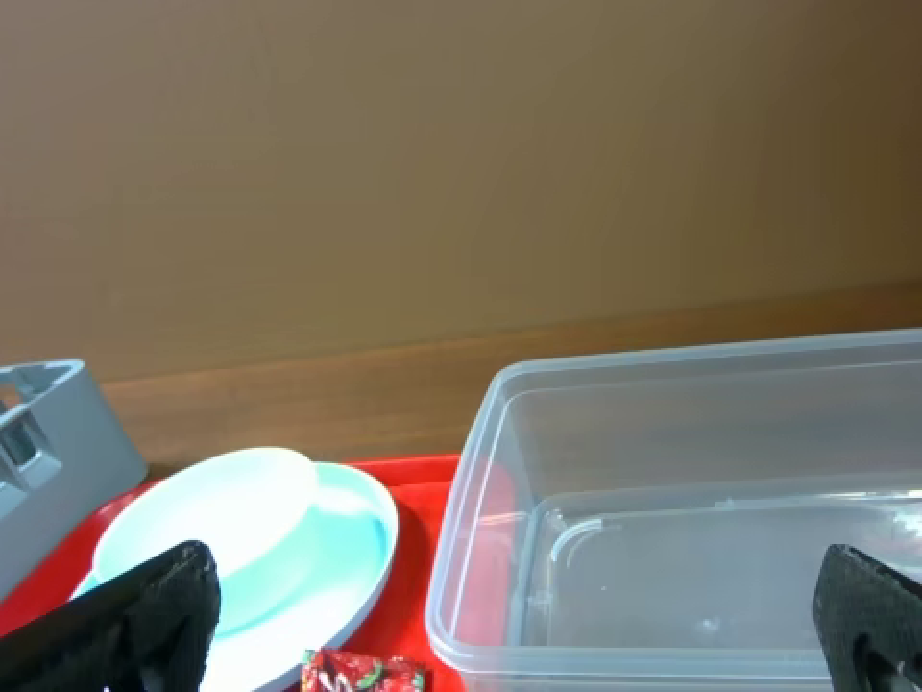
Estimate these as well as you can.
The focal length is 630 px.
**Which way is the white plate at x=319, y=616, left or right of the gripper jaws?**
left

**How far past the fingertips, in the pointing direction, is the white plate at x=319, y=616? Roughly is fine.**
16 cm

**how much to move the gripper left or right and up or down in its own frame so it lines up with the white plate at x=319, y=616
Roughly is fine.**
10 cm left; 19 cm down

